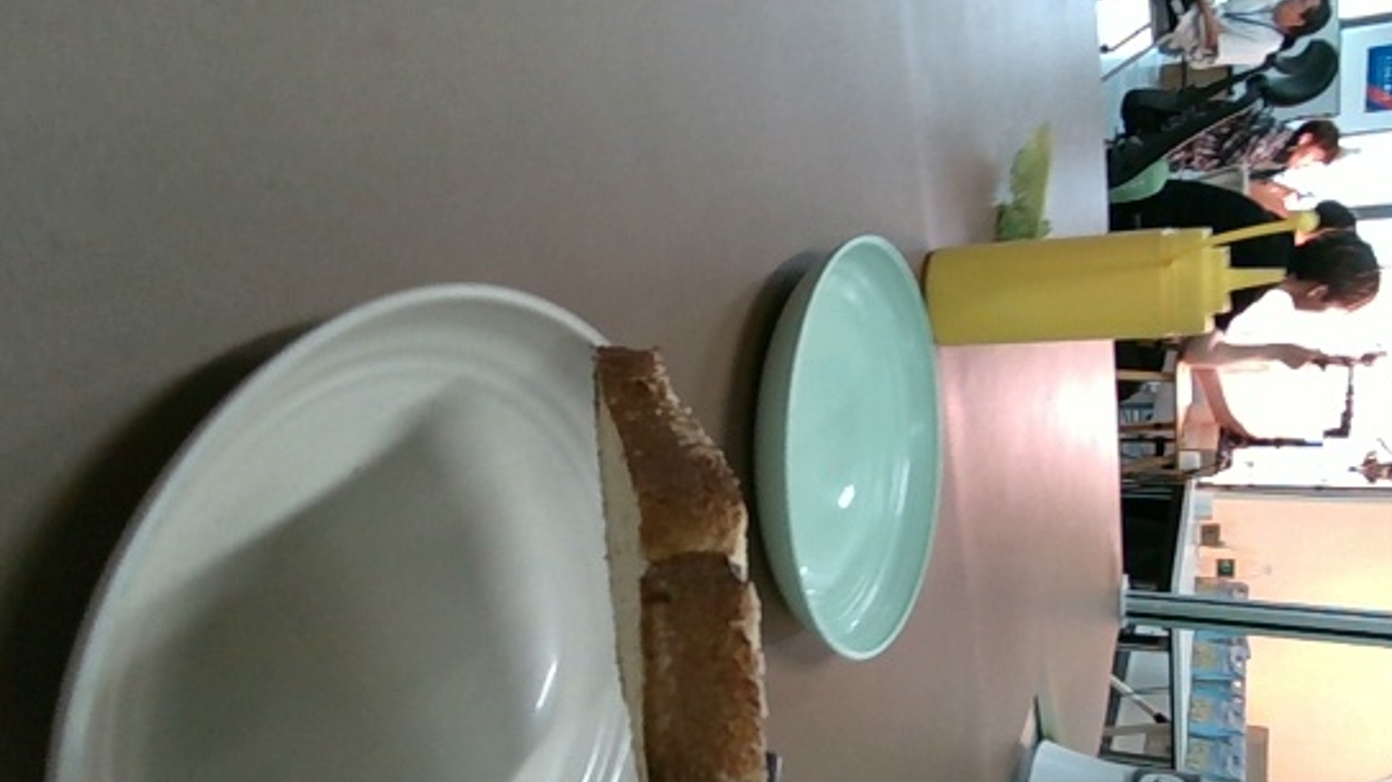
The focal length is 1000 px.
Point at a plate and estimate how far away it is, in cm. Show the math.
Position in the image: (849, 414)
Opposite edges: (840, 250), (857, 658)
Size in pixels = √((857 − 840)² + (658 − 250)²) = 408 px
Physical size ≈ 19.5 cm
Distance = focal length × physical size ÷ size in pixels = 1000 × 19.5 ÷ 408 = 47.8 cm
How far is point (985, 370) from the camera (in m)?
0.793
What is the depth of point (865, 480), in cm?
53.6
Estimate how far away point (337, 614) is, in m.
0.224
